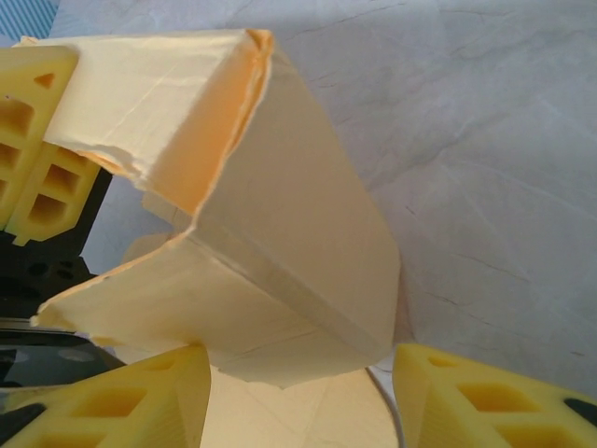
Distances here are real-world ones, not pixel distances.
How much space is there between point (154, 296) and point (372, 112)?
129mm

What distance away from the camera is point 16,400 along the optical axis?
0.261ft

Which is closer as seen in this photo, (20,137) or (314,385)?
(20,137)

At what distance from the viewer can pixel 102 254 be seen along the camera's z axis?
0.977ft

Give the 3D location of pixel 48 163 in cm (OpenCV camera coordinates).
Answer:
(-8.1, -2.0, 12.0)

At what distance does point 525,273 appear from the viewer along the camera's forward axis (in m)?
0.116

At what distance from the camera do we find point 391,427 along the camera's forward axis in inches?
5.15

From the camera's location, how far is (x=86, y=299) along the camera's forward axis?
0.078m

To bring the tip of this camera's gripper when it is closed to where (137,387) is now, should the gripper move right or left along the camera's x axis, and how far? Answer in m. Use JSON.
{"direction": "left", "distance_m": 0.032}

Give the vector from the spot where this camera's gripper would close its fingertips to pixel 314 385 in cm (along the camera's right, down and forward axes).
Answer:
(0.7, 3.2, 6.0)

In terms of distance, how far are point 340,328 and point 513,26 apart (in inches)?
5.08

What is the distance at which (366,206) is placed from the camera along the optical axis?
0.109m

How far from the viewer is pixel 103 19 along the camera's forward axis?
421 millimetres

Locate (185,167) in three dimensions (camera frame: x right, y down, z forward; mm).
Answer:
(-19, -10, 65)

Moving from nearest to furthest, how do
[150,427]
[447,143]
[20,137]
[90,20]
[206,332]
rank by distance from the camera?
[150,427] → [206,332] → [20,137] → [447,143] → [90,20]

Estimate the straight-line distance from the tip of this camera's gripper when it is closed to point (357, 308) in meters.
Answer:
0.021

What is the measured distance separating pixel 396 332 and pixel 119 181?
0.261 m

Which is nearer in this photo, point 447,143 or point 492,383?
point 492,383

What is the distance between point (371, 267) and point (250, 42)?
2.75 inches

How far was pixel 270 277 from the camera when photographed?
0.229 feet

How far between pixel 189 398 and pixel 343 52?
0.169 meters

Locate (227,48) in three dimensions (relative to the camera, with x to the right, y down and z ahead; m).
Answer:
(-0.013, -0.034, 0.069)

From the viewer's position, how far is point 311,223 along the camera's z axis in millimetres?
81

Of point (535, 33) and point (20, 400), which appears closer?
point (20, 400)

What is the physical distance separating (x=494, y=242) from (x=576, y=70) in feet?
0.203

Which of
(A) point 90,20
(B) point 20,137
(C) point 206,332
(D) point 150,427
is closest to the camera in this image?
(D) point 150,427

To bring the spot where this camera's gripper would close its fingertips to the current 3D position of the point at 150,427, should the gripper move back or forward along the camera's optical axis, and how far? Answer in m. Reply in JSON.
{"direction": "back", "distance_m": 0.033}
